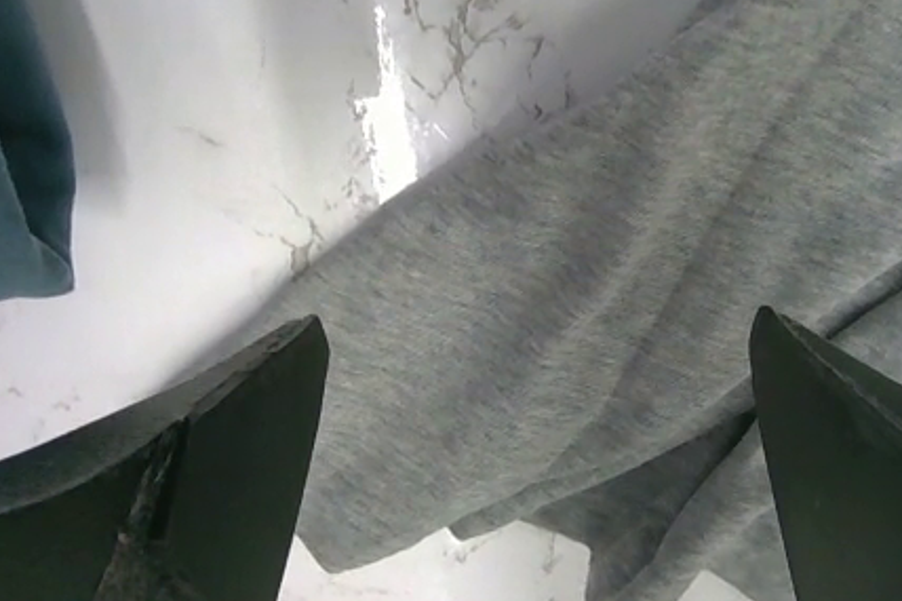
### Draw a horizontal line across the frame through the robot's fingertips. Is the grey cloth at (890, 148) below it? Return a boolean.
False.

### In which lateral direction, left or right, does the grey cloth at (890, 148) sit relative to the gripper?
For the grey cloth at (890, 148), it's right.

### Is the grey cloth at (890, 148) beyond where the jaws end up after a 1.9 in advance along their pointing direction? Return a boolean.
true

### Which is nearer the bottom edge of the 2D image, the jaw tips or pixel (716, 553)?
Pixel (716, 553) is nearer the bottom of the 2D image than the jaw tips.

